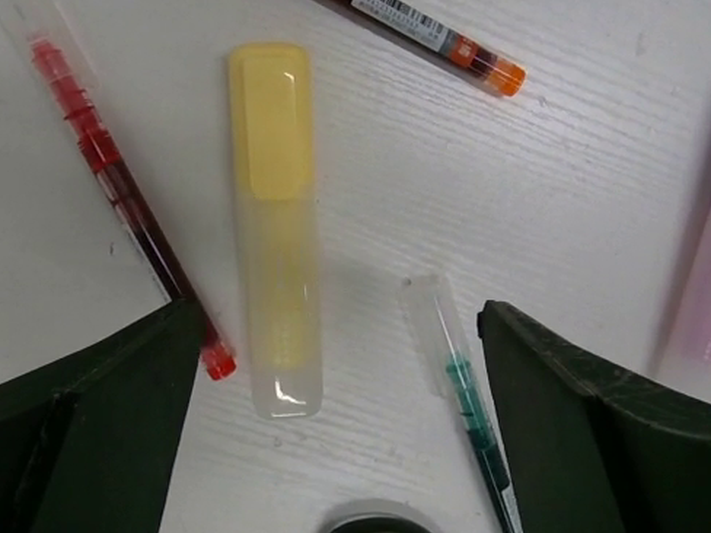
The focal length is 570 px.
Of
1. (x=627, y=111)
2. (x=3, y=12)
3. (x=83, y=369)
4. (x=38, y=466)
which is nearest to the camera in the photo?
(x=38, y=466)

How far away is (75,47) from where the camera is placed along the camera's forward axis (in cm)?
16.4

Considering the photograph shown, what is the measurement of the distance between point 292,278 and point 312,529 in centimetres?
9.9

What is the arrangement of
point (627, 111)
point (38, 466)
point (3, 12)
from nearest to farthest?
point (38, 466), point (3, 12), point (627, 111)

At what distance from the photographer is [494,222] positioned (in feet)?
0.627

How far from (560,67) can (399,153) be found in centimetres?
5.9

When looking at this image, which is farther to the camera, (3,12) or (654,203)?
(654,203)

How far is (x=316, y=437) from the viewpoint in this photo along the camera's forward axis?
0.665 feet

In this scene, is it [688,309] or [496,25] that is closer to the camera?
[496,25]

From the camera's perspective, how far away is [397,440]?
206 millimetres

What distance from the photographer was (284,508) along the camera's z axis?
208 millimetres

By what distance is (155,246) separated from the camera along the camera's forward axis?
17.8 centimetres

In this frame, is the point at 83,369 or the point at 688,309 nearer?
the point at 83,369

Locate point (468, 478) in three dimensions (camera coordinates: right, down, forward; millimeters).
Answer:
(42, 79, 213)

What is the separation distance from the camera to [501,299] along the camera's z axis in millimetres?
198

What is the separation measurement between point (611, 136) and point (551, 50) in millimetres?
36

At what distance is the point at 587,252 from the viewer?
0.197 meters

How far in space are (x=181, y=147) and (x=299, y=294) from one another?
5.8 cm

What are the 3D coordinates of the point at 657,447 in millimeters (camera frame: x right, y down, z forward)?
(33, 20, 61)

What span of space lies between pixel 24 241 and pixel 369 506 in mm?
149

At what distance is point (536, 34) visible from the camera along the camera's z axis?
0.178 meters

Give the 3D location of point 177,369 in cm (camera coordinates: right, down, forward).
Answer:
(-4.1, 2.3, 13.1)

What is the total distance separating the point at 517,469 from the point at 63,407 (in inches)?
3.36
